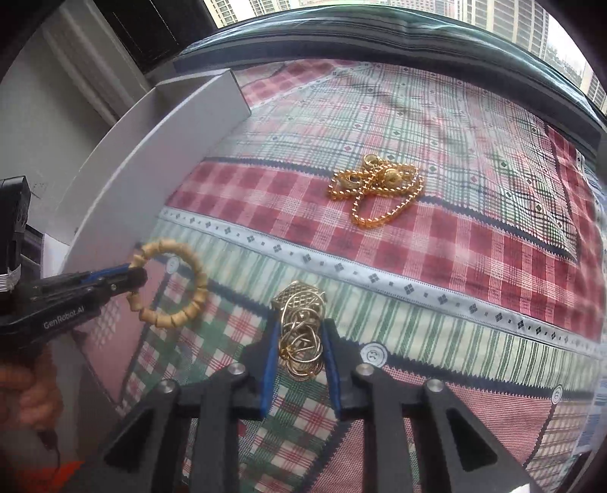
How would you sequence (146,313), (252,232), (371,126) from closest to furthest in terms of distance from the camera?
(146,313) < (252,232) < (371,126)

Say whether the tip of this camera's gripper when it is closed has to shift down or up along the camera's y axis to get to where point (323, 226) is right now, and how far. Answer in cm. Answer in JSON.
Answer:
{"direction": "up", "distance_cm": 7.0}

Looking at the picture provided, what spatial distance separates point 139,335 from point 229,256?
158mm

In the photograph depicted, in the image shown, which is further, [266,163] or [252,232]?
[266,163]

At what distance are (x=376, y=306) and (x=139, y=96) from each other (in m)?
1.00

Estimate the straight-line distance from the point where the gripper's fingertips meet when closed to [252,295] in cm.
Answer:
9.8

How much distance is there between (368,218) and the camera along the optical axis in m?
0.22

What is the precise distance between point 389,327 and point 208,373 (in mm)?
172

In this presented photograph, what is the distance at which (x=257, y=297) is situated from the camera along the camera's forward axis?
0.21 metres

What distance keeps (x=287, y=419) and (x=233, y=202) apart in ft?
0.77

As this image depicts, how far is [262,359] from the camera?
8.2 centimetres

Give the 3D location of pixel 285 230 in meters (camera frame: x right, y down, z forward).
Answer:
(-0.014, -0.031, 0.232)

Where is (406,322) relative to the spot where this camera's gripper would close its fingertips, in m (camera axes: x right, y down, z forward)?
(0.087, 0.013, 0.044)

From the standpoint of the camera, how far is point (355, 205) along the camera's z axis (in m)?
0.22

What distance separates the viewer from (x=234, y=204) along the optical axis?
260 millimetres

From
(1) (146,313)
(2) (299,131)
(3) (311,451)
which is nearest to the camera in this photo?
(3) (311,451)

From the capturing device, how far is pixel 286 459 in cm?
15.1

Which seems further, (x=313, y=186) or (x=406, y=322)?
(x=313, y=186)

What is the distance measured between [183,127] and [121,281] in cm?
23.0

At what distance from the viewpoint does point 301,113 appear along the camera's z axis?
0.984ft

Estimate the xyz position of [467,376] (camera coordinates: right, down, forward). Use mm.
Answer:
(142, 96, 141)

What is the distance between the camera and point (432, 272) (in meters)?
0.18

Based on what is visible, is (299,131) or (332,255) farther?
(299,131)

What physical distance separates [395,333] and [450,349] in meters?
0.05

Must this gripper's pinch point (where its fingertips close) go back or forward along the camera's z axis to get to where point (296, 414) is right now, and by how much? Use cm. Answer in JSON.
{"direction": "forward", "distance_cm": 3.7}

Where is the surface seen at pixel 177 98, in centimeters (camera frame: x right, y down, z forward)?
(-26.8, -35.9, 36.7)

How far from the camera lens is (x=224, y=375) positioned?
6.9 centimetres
